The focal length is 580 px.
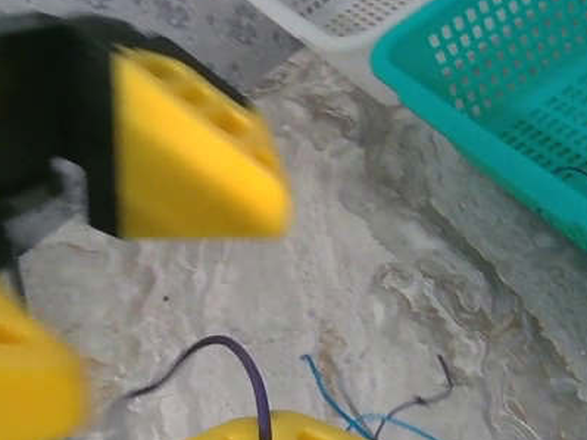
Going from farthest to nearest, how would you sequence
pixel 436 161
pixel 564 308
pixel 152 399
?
pixel 436 161
pixel 152 399
pixel 564 308

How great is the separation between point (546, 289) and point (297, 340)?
163 millimetres

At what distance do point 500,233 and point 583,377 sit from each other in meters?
0.108

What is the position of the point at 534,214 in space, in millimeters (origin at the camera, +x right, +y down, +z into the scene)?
(160, -4, 392)

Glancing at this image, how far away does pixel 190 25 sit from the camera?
2.042 ft

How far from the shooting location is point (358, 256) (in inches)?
16.82

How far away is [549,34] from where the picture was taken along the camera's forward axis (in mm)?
437

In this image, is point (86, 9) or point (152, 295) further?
point (86, 9)

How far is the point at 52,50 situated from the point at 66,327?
40.0 cm

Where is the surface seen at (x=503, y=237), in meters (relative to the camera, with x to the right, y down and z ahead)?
(0.139, 0.012, 0.391)

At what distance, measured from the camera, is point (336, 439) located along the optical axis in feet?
0.265

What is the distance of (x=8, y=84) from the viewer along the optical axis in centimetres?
14.7

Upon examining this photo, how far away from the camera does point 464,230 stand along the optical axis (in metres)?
0.406

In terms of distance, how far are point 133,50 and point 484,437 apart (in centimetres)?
27.6

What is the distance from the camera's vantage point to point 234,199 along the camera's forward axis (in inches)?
5.90

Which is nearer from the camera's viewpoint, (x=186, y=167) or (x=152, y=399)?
(x=186, y=167)

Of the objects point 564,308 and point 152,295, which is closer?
point 564,308

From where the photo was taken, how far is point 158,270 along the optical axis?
1.652 ft

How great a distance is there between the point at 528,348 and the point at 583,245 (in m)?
0.070

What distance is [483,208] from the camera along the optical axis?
0.411 metres

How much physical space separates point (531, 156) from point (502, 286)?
0.106 m

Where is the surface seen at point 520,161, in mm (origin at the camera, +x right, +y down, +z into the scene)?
(112, -29, 293)

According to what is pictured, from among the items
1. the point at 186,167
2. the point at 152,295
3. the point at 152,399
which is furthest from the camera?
the point at 152,295
